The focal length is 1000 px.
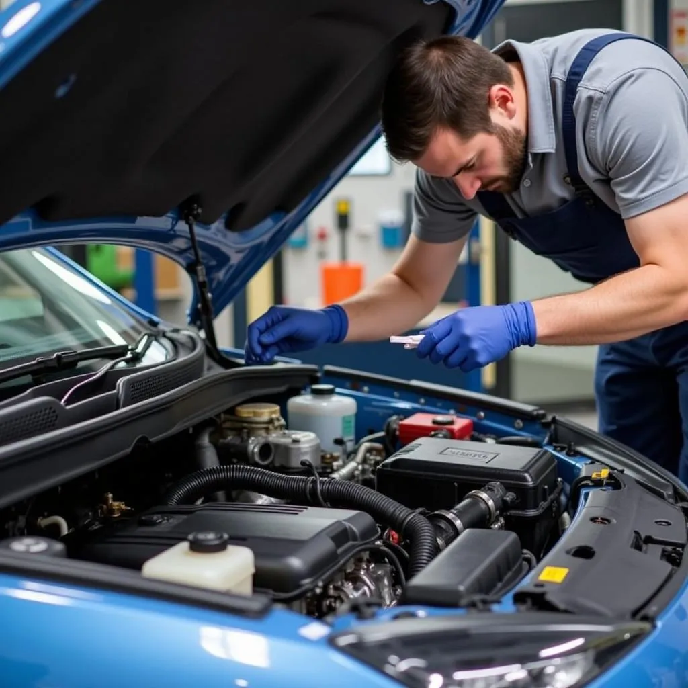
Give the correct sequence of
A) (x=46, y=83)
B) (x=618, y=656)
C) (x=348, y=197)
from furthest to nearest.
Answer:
(x=348, y=197) > (x=46, y=83) > (x=618, y=656)

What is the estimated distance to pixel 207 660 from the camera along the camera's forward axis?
44.4 inches

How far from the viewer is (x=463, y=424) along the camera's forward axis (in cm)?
220

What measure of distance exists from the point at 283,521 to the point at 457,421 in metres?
0.76

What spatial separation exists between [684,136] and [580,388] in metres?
4.57

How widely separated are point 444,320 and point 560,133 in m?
0.48

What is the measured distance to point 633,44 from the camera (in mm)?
2084

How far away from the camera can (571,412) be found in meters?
5.98

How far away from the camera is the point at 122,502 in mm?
1829

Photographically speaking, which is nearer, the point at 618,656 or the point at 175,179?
the point at 618,656

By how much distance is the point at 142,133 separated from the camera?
178 cm

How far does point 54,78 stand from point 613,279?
111cm

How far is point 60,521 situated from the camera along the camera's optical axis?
1660 millimetres

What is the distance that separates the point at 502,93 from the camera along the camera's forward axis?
2047 mm

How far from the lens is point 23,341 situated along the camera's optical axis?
1.90 meters

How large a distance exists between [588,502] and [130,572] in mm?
827

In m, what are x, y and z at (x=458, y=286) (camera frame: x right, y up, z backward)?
(0.64, 0.32, -5.55)

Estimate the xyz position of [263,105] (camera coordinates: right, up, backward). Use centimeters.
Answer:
(-16, 47, -196)

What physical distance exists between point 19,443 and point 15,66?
1.73ft

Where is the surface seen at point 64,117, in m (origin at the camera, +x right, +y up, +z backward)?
(-0.44, 0.36, -1.57)

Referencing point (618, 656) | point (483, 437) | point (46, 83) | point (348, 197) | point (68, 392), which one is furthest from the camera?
point (348, 197)

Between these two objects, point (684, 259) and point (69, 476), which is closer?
point (69, 476)

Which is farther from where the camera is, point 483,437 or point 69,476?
point 483,437
